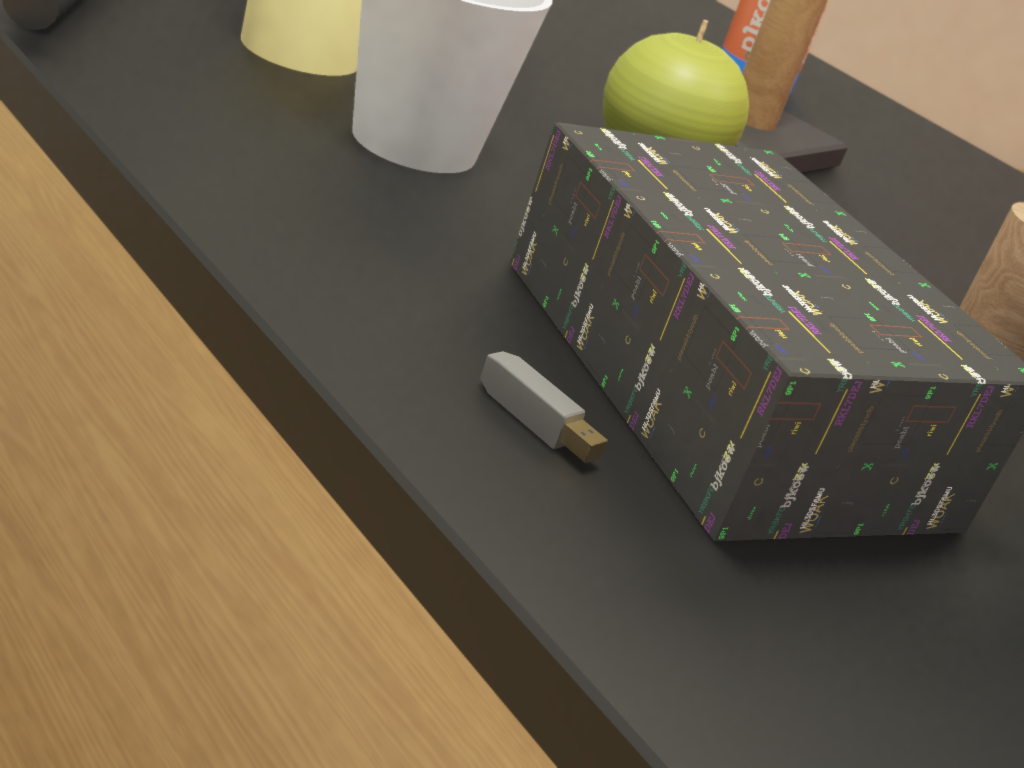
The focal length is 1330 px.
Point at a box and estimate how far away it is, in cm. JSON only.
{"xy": [766, 340], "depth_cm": 38.2}
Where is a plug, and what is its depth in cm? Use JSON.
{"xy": [540, 406], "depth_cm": 41.6}
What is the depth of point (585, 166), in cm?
47.1
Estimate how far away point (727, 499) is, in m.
0.392
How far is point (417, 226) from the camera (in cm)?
52.7
